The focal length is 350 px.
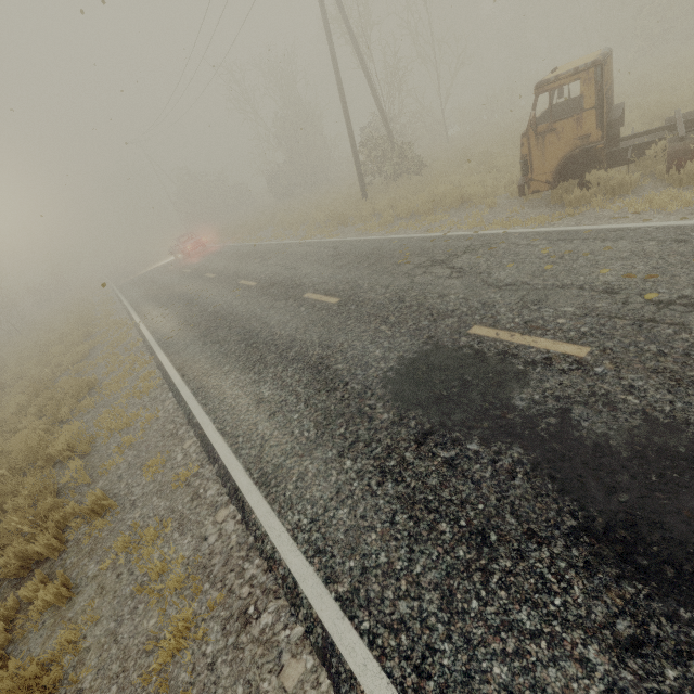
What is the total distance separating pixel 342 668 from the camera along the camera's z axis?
2529mm

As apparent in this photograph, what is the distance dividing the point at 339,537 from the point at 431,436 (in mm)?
1371

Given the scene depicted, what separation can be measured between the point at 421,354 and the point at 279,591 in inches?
129

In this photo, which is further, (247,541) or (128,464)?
(128,464)

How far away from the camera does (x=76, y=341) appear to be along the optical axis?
14.6m

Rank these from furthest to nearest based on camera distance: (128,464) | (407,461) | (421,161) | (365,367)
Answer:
(421,161) → (128,464) → (365,367) → (407,461)

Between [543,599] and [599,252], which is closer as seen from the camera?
[543,599]

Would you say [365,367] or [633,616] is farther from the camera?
[365,367]

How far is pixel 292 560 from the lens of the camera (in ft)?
10.9

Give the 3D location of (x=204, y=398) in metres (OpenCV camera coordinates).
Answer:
(-2.73, 0.99, 6.65)

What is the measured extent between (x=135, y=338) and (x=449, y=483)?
43.3 ft

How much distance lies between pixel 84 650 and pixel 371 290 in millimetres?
6744

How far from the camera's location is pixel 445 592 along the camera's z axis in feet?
8.51

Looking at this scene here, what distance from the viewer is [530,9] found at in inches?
1196

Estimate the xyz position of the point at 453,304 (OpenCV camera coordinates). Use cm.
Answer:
(178, -71, 578)

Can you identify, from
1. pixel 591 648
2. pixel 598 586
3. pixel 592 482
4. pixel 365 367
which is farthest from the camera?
pixel 365 367

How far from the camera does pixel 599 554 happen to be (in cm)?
240

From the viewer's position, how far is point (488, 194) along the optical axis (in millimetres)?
10758

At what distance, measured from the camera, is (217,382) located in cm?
695

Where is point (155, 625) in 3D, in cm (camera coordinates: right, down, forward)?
(-192, 279, 348)

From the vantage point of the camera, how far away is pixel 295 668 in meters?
2.71
